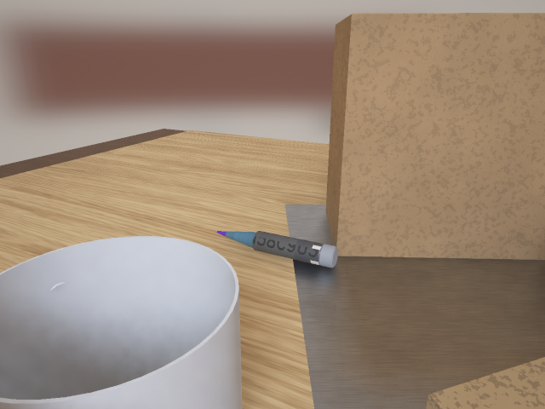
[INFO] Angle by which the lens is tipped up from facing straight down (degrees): 69°
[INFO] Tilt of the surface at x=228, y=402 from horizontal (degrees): 90°
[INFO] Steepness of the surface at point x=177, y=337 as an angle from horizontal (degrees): 89°
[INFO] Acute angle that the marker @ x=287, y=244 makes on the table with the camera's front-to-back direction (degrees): 64°
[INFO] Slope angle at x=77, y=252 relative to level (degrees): 90°
